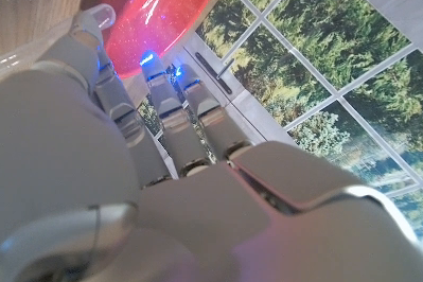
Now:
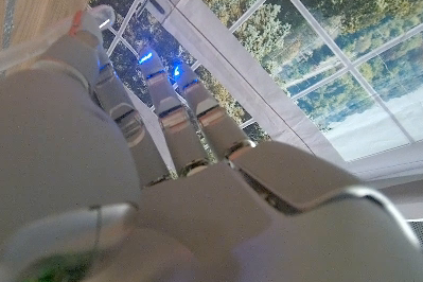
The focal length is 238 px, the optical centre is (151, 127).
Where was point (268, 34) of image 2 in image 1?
[325, 138]
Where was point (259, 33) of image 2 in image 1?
[315, 136]
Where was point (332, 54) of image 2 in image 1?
[399, 168]
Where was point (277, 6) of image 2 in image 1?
[334, 115]
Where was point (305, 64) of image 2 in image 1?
[368, 172]
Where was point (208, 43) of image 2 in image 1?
[261, 137]
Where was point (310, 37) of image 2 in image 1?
[371, 148]
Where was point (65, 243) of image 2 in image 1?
on the gripper
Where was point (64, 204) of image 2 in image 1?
on the gripper
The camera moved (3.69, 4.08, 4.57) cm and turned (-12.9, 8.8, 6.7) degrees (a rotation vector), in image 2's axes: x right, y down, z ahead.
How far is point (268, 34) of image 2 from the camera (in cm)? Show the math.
Same point in image 1: (325, 138)
Lens distortion: small, but non-square pixels can throw off triangulation
Estimated depth ≈ 46.9 cm
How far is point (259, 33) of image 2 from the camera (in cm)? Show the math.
Same point in image 1: (315, 136)
Lens distortion: small, but non-square pixels can throw off triangulation
Estimated depth ≈ 47.7 cm
